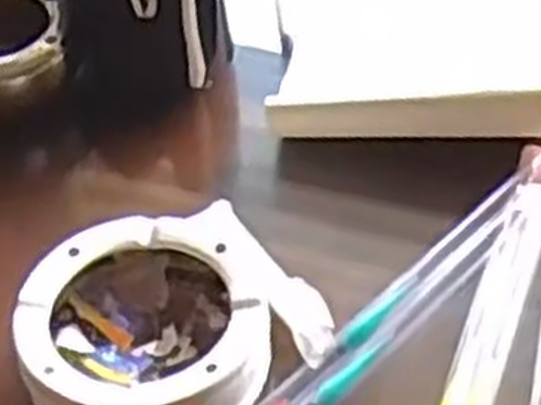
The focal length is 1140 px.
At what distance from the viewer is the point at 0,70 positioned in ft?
2.653

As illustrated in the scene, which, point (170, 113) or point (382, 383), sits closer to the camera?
point (382, 383)

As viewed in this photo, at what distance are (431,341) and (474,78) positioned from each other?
26.1cm

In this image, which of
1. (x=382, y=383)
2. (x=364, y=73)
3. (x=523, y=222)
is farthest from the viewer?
(x=364, y=73)

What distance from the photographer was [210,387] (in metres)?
0.598

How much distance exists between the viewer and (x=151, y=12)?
81.8cm

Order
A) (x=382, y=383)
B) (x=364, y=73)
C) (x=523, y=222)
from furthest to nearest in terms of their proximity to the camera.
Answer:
(x=364, y=73) > (x=523, y=222) > (x=382, y=383)

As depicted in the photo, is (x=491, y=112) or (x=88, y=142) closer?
(x=491, y=112)

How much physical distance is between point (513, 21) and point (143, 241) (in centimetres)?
38.9

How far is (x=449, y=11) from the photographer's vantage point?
92.1cm

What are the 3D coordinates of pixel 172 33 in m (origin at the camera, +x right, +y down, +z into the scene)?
(-0.072, -0.123, 0.825)

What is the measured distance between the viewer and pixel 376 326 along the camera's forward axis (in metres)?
0.664

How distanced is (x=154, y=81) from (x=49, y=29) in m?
0.087

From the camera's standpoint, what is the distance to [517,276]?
696 millimetres

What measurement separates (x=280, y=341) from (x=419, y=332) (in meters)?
0.081

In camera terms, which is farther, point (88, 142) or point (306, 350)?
point (88, 142)

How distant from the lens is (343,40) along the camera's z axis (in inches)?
35.20

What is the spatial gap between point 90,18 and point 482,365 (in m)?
0.383

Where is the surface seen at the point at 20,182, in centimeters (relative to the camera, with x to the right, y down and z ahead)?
(-19.4, -1.6, 86.9)

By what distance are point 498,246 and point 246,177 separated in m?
0.268

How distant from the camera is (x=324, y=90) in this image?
32.73 inches

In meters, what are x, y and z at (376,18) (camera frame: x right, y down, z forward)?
(0.083, -0.146, 0.910)

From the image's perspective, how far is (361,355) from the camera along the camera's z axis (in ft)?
2.136
